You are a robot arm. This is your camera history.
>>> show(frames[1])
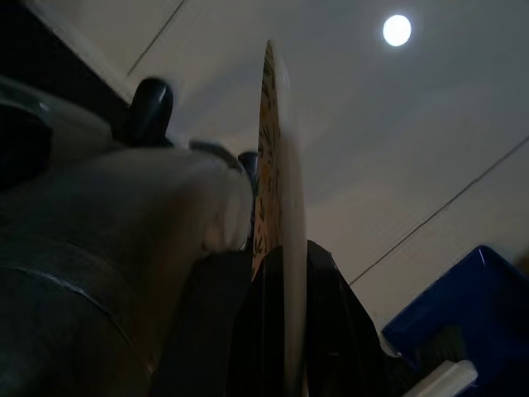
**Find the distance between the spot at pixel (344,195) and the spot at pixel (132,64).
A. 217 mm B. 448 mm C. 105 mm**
B.

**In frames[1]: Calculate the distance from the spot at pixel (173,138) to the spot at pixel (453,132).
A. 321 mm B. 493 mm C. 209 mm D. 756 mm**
B.

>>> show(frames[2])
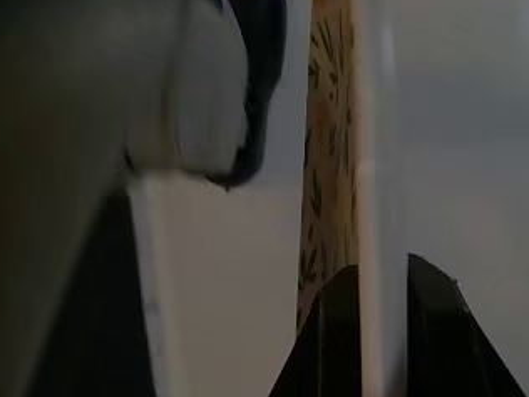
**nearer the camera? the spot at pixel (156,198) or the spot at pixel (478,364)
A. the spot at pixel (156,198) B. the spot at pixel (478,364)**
B.

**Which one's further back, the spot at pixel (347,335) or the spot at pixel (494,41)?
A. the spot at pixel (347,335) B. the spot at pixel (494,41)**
B.

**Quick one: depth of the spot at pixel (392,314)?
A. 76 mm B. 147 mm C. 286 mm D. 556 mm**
A.

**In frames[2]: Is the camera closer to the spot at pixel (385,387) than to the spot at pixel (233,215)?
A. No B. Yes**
B.

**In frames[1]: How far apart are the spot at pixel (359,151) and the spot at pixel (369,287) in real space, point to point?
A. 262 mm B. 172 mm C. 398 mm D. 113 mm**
A.

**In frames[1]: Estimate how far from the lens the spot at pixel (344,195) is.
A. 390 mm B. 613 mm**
B.

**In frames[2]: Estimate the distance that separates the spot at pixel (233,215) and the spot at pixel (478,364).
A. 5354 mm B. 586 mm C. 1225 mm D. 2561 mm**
B.

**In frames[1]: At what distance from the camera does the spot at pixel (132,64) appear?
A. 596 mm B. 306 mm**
A.

